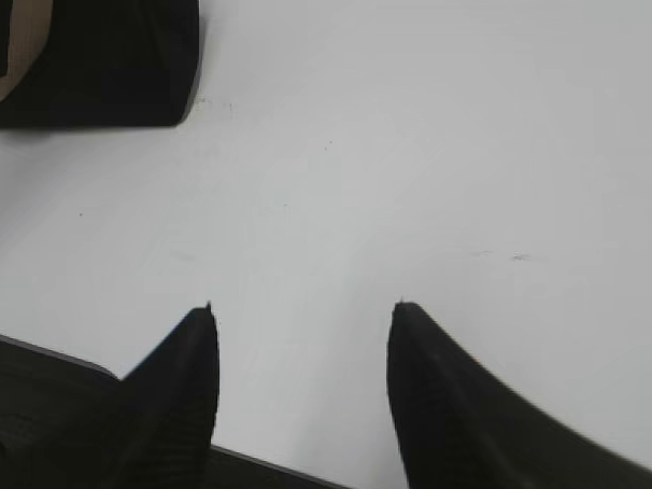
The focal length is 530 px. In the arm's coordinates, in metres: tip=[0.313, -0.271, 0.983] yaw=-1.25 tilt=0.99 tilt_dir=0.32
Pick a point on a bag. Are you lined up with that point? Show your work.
Bag: pixel (104, 66)
Where the gripper would land, going straight down: (300, 484)
Offset right in the picture ~ -0.142 m
Offset up in the picture ~ 0.276 m
Picture right, in the arm's axes = (cos(yaw), sin(yaw)) = (cos(-1.25), sin(-1.25)) = (0.315, -0.949)
Picture up, in the arm's axes = (-sin(yaw), cos(yaw)) = (0.949, 0.315)
Move = offset right * picture right + offset up * picture up = -0.142 * (0.315, -0.949) + 0.276 * (0.949, 0.315) = (0.217, 0.222) m
New position = tip + move = (0.313, -0.271) + (0.217, 0.222) = (0.530, -0.049) m
Length of the move = sqrt(0.217**2 + 0.222**2) = 0.310 m
Lined up (within 0.02 m)? 0.310 >= 0.02, so no
